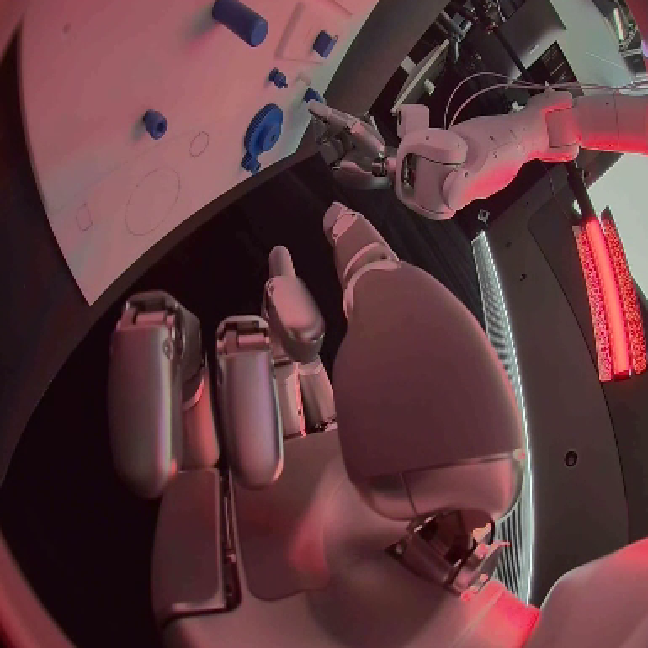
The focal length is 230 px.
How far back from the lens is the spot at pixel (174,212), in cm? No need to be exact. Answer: Approximately 21 cm.
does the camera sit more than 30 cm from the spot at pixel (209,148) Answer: No.
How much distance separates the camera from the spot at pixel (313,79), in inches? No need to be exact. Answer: Approximately 10 in.
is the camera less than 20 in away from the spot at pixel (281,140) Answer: Yes.
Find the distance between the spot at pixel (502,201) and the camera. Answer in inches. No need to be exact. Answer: Approximately 80 in.
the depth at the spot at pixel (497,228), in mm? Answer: Approximately 2079 mm.
